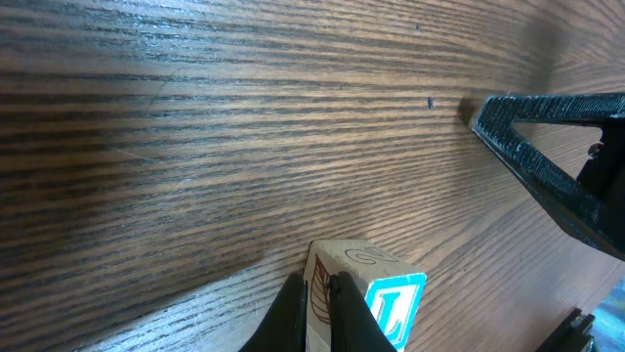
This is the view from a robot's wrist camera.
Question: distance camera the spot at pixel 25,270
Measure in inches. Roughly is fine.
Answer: 3 in

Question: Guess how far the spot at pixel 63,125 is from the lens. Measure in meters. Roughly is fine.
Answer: 0.07 m

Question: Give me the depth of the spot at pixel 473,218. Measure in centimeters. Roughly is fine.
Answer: 18 cm

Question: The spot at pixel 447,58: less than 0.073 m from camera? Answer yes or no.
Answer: no

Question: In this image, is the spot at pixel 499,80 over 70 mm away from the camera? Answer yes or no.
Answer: yes

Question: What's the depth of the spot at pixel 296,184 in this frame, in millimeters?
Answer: 105 mm

